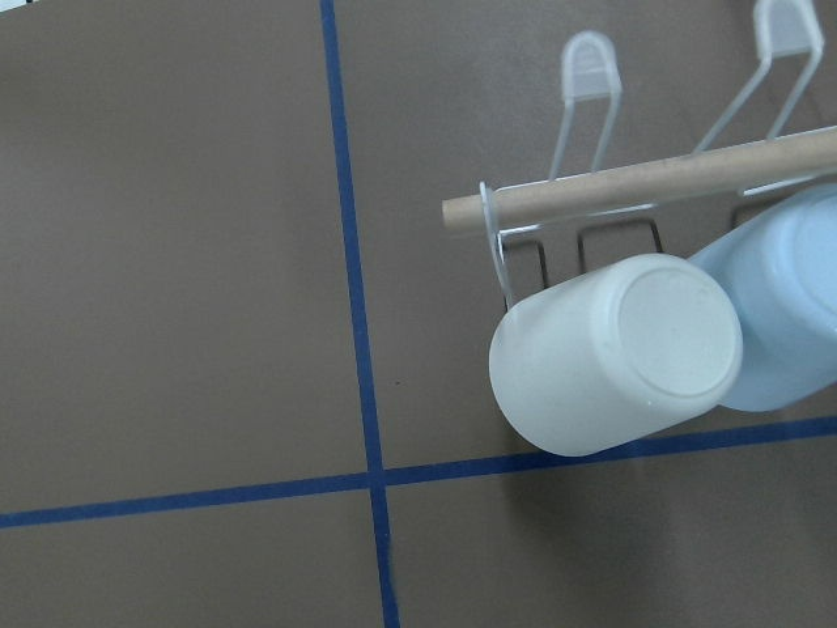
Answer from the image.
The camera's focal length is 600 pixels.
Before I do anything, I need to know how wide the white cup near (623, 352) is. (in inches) ~2.4 inches
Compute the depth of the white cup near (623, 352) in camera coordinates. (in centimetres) ~19.5 centimetres
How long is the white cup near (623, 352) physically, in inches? ~4.0 inches
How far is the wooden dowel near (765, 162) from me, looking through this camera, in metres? ~0.184 metres
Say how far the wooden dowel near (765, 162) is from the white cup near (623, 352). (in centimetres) ~7.2 centimetres
